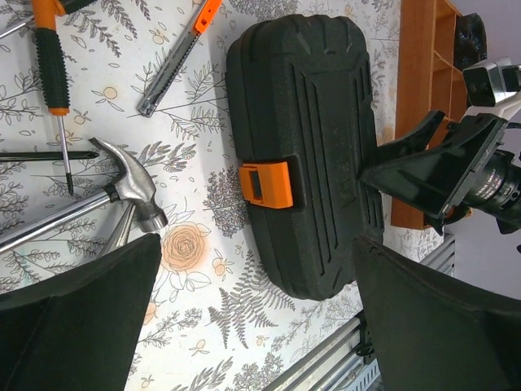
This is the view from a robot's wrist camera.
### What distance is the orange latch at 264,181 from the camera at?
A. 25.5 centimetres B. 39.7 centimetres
A

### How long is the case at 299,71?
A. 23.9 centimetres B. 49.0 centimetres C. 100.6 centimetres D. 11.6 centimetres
A

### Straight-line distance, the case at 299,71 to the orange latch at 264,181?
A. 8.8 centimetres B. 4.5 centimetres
A

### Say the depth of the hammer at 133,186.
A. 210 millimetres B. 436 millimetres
A

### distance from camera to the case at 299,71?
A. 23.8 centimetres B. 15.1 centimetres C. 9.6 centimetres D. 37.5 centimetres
A

